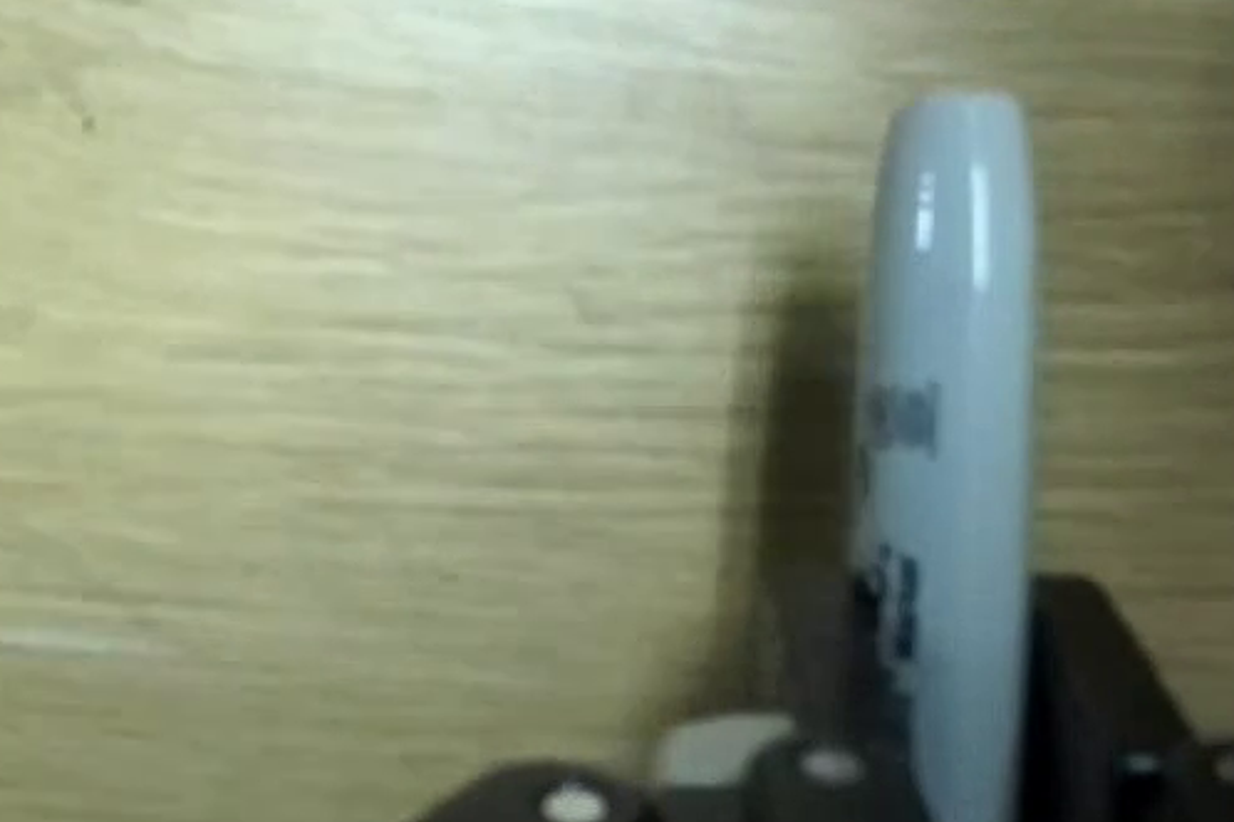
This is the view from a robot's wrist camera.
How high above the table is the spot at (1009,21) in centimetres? Its height is 0.0 cm.
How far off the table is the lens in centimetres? The camera is at 20.6 cm.
